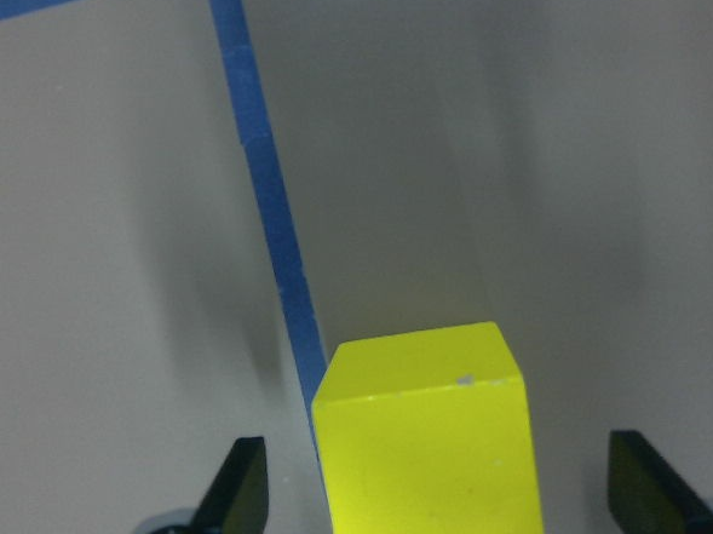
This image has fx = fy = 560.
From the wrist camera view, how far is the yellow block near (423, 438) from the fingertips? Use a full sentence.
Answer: Measured from the fingertips, the yellow block near (423, 438) is 1.2 in away.
